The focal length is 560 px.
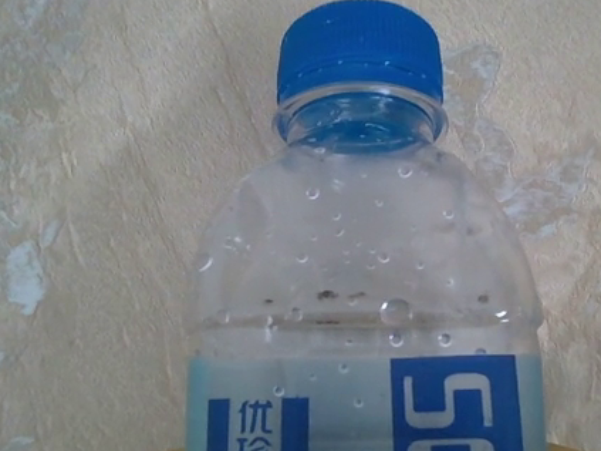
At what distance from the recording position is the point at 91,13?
14.9 centimetres

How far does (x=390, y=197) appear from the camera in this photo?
80 mm

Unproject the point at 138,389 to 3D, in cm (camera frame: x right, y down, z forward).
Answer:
(-3.5, 3.6, 12.3)

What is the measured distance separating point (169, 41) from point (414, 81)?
0.254ft

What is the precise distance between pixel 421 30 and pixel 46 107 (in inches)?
3.68

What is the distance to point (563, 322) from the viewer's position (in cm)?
12.6

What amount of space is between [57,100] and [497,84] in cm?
11.1

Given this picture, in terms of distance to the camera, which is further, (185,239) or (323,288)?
(185,239)

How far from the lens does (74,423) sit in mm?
121

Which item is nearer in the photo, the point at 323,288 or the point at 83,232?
the point at 323,288

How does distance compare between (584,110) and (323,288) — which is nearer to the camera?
(323,288)

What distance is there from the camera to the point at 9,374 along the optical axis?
124mm

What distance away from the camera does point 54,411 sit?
0.12 meters

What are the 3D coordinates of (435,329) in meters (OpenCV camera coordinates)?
(0.017, 0.013, 0.069)

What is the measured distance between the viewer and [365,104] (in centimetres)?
9.2

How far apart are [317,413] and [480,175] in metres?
0.09

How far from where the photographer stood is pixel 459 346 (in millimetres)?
68

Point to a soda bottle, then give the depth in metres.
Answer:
[368, 353], 0.069 metres
